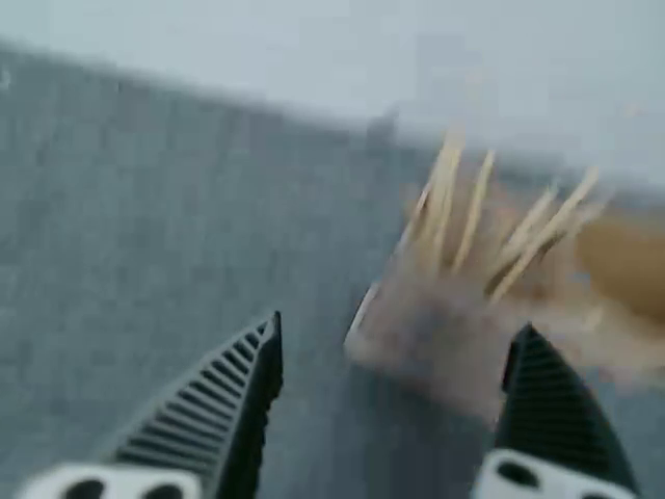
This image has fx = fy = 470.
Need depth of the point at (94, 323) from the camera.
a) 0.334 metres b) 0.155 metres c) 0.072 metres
a)

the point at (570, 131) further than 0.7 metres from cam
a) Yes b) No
b)

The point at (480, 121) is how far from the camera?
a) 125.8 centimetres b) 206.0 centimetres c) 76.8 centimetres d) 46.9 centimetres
d)

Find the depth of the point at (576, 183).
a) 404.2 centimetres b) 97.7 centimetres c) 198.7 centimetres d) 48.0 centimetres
d)

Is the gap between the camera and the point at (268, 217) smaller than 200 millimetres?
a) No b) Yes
a)

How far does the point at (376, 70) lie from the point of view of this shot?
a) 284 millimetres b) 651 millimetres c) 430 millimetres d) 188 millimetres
c)

